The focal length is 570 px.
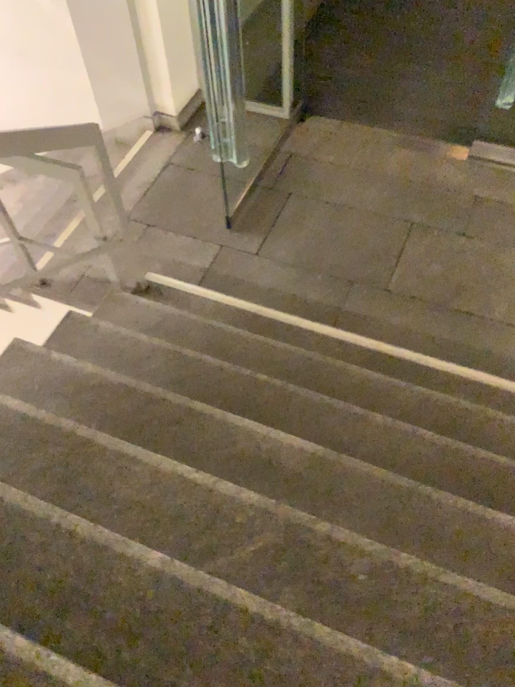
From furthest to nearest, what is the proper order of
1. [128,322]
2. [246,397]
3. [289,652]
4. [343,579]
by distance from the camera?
1. [128,322]
2. [246,397]
3. [343,579]
4. [289,652]

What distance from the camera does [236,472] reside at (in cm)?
188

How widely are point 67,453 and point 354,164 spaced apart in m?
2.83

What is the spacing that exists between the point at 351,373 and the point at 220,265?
1131mm

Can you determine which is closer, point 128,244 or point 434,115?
point 128,244

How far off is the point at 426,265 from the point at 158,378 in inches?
70.3

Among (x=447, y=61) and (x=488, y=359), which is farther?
(x=447, y=61)

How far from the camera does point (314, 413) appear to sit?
2.21 metres

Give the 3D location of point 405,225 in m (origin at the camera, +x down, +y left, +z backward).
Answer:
(-0.67, -0.90, -3.46)

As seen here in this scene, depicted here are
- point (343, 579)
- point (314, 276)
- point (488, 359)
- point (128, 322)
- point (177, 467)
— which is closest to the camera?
point (343, 579)

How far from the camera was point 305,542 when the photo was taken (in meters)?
1.58

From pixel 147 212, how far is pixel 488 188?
2.16 metres

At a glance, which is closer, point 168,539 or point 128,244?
point 168,539

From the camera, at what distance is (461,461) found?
82.0 inches

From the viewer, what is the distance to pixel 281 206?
3600 mm

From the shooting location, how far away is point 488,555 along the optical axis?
1.71m

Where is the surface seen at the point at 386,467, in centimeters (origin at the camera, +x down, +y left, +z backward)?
(46, -45, -201)

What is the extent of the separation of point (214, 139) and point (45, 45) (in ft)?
4.77

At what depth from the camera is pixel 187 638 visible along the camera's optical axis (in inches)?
51.3

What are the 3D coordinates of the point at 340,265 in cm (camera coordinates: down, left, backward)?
(-41, -48, -329)

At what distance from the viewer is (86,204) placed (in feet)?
8.22

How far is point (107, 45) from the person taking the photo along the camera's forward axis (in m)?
3.66

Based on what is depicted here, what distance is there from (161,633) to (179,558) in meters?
0.25
